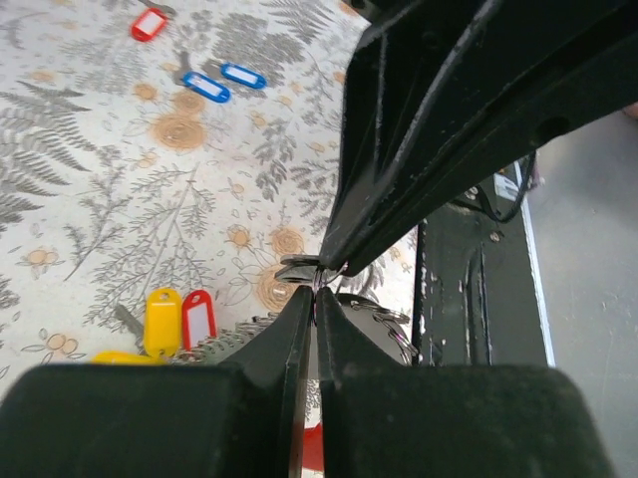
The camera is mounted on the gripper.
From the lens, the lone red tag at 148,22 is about 39.2 cm away.
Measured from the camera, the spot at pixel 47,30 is 35.4 cm away.
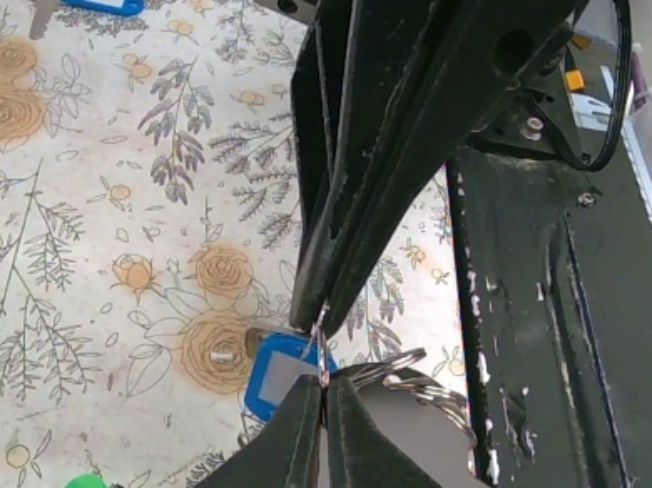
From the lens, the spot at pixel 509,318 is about 31.3 cm away.
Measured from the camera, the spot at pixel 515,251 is 34.1 cm away.
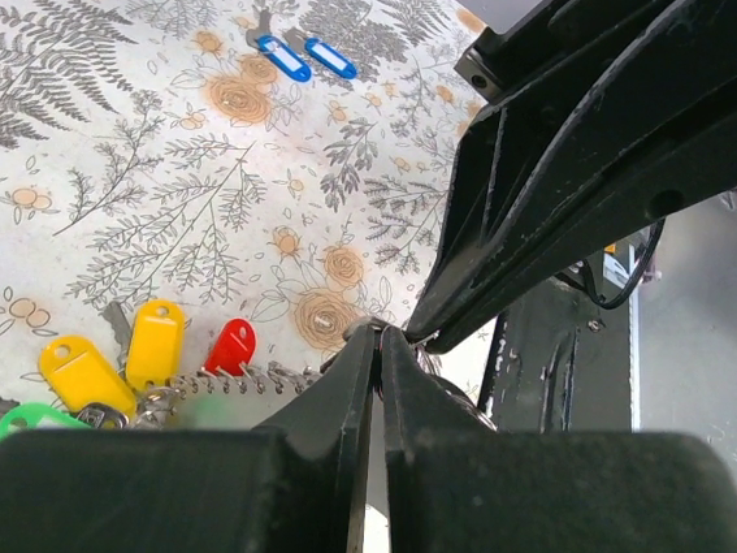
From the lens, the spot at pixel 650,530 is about 3.0 cm away.
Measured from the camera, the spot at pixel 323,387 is 9.9 cm away.
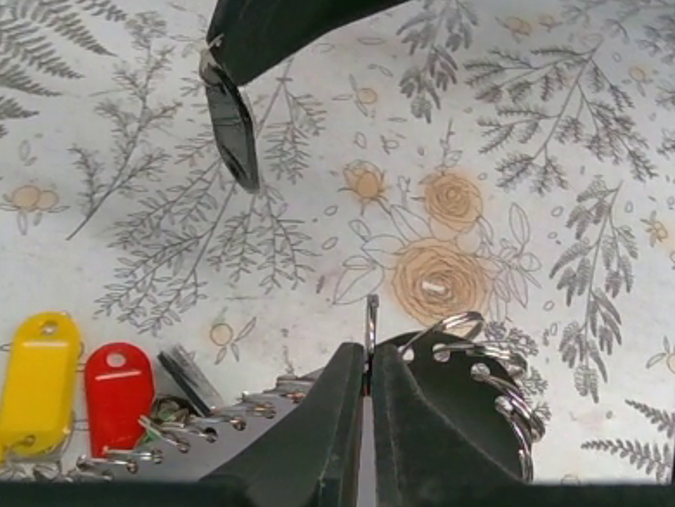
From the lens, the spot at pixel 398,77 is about 31.8 cm away.
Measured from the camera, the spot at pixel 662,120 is 32.9 cm away.
